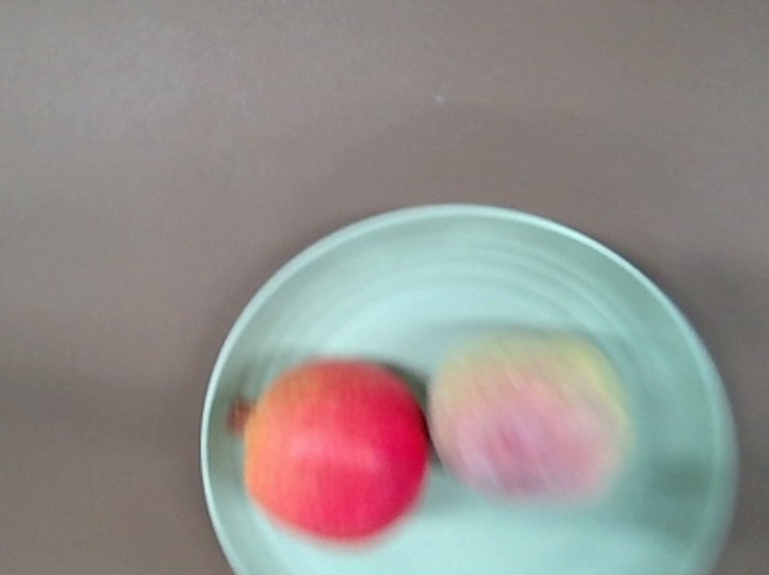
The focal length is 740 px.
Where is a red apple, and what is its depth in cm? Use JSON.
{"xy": [335, 434], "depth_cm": 28.4}
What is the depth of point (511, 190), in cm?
31.8
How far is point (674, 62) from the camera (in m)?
0.299
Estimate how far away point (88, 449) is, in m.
0.373
